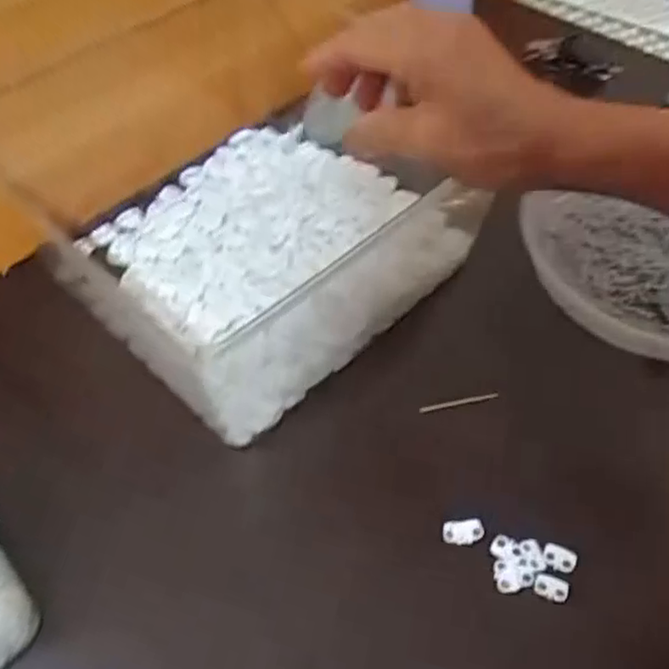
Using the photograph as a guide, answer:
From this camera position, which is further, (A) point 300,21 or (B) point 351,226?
(A) point 300,21

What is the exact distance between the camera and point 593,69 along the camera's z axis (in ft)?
2.343

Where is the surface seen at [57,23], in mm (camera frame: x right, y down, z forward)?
(-257, -288, 627)

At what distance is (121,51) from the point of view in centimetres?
65.9

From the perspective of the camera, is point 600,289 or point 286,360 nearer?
point 286,360

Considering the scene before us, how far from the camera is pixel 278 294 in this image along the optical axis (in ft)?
1.593

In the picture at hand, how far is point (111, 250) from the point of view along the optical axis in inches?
22.36

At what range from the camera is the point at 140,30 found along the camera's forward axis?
2.069 feet

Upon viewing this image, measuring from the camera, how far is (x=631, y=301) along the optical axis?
52.4 centimetres

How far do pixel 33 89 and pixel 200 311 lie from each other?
0.376 m

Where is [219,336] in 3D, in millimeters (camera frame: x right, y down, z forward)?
(-83, 2, 490)

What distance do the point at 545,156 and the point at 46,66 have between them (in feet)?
1.867

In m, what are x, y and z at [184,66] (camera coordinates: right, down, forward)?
(-0.149, -0.266, 0.672)

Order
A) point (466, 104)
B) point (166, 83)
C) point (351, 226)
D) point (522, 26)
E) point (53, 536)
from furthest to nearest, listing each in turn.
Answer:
1. point (522, 26)
2. point (166, 83)
3. point (351, 226)
4. point (53, 536)
5. point (466, 104)

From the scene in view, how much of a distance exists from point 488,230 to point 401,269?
0.260 ft

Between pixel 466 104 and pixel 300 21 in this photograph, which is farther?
pixel 300 21

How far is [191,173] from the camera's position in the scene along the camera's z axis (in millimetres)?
620

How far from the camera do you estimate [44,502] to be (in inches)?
17.17

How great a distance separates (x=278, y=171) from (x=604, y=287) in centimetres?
29.1

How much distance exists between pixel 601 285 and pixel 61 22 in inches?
21.01

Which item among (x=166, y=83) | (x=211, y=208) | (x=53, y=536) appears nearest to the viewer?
(x=53, y=536)

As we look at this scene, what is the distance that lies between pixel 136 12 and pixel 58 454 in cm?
40.1

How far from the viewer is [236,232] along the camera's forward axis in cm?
52.6
